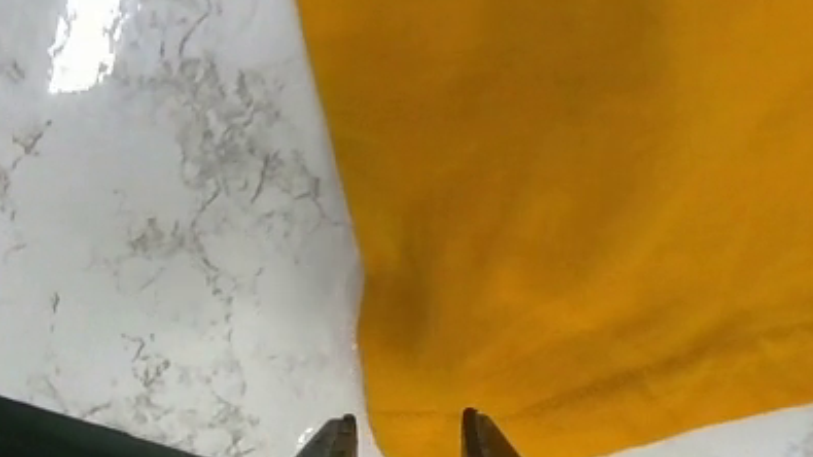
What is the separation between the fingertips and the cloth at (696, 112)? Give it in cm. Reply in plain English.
The cloth lies roughly 8.2 cm from the fingertips.
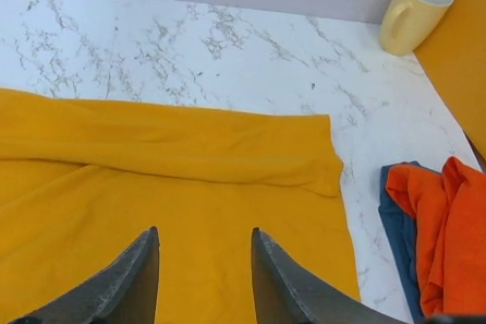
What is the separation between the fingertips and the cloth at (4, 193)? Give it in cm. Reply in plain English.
The cloth at (4, 193) lies roughly 36.9 cm from the fingertips.
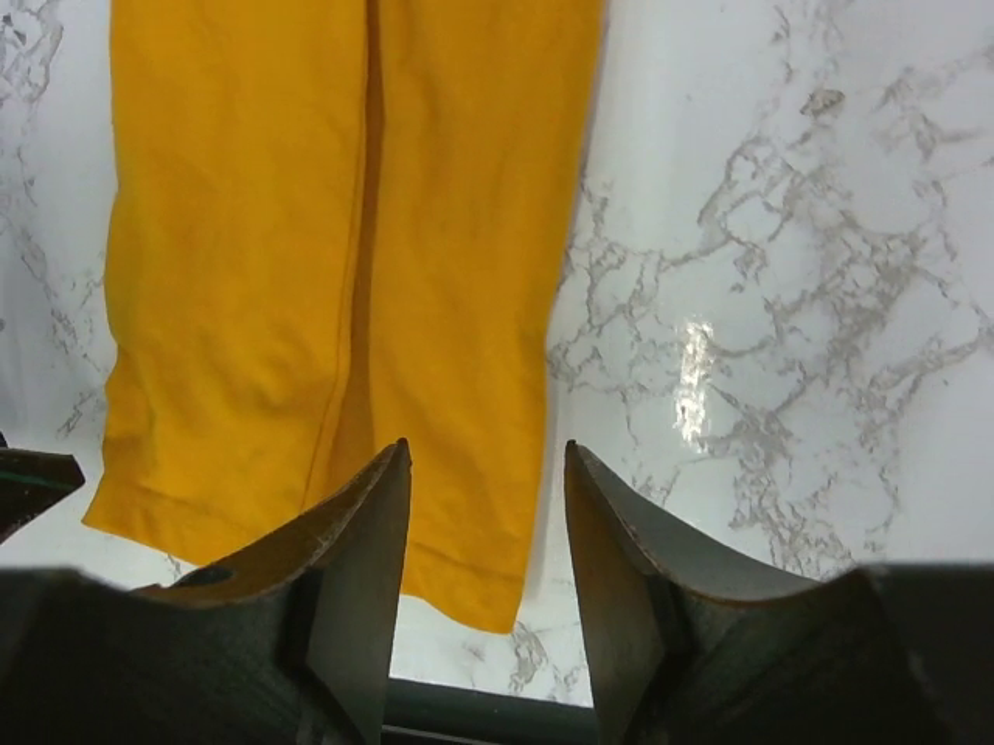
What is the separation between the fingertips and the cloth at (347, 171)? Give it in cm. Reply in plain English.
The cloth lies roughly 11.9 cm from the fingertips.
